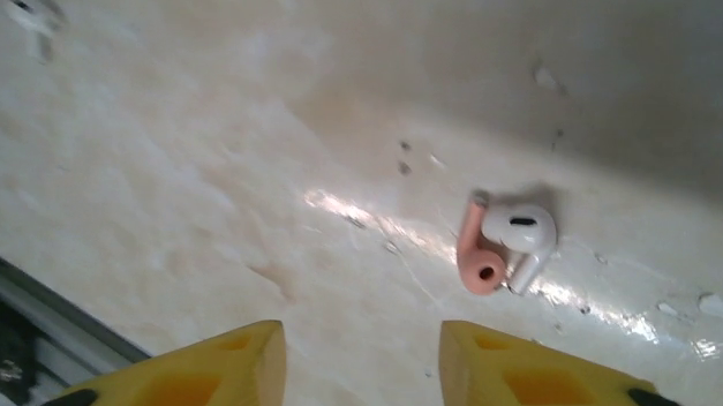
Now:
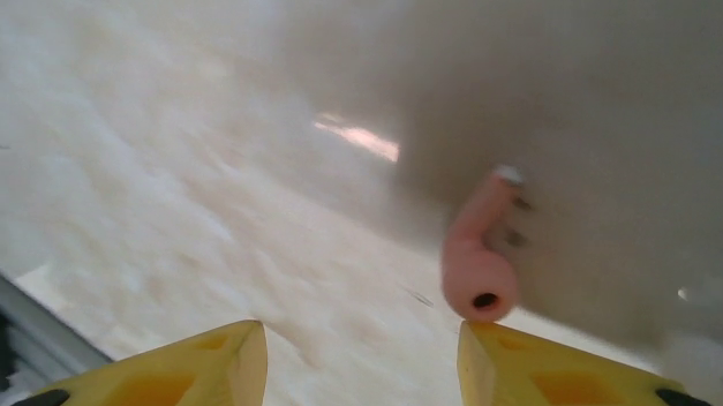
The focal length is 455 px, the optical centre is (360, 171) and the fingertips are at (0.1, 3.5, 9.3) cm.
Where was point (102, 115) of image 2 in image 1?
[145, 132]
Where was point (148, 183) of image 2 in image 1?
[174, 176]
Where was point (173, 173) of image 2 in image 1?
[194, 165]
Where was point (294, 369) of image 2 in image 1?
[277, 305]
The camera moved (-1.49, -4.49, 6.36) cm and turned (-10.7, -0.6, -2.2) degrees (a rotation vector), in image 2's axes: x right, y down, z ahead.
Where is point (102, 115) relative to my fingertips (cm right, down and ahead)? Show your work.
Same point in image 1: (145, 132)
Lens distortion: small
With the camera's turn undone = (145, 132) rotated by (10.7, 0.6, 2.2) degrees = (147, 36)
Parallax in y = 36 - 115 = -79 px
Pixels from centre = 36 - 171 = -135 px
Depth = (focal length * move down - pixels from centre * move ahead) / parallax = (455 * (-4.49) - (-135) * 6.36) / (-79) = (-2042.95 - (-858.6)) / (-79) = -1184.35 / (-79) = 15.0 cm
Right of the camera = (x - centre x) * depth / focal length = (102 - 360) * 15.0 / 455 = -8.5 cm
Down from the camera = (y - centre y) * depth / focal length = (115 - 171) * 15.0 / 455 = -1.8 cm
Offset = (right, down, depth) - fingertips = (-8.5, -1.8, 15.0) - (0.1, 3.5, 9.3) = (-8.6, -5.3, 5.7) cm
Would closing now pinch that exact spot? no
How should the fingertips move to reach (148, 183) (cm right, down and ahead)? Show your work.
Same point in image 1: (174, 176)
Lens distortion: small
With the camera's turn undone = (174, 176) rotated by (10.7, 0.6, 2.2) degrees = (178, 83)
Parallax in y = 83 - 183 = -100 px
Pixels from centre = 83 - 171 = -88 px
Depth = (focal length * move down - pixels from centre * move ahead) / parallax = (455 * (-4.49) - (-88) * 6.36) / (-100) = (-2042.95 - (-559.68)) / (-100) = -1483.27 / (-100) = 14.8 cm
Right of the camera = (x - centre x) * depth / focal length = (148 - 360) * 14.8 / 455 = -6.9 cm
Down from the camera = (y - centre y) * depth / focal length = (183 - 171) * 14.8 / 455 = 0.4 cm
Offset = (right, down, depth) - fingertips = (-6.9, 0.4, 14.8) - (0.1, 3.5, 9.3) = (-7.0, -3.1, 5.5) cm
Would closing now pinch that exact spot? no
